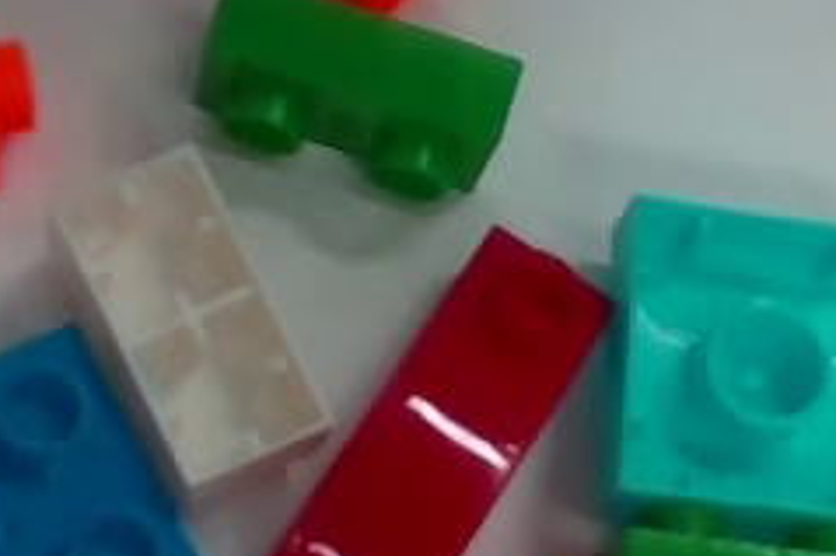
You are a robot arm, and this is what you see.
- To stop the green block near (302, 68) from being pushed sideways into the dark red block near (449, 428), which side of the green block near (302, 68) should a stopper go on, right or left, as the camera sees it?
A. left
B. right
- B.
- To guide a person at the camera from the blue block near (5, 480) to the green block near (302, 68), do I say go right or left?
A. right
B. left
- A.
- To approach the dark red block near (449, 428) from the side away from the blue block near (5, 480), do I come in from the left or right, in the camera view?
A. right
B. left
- A.
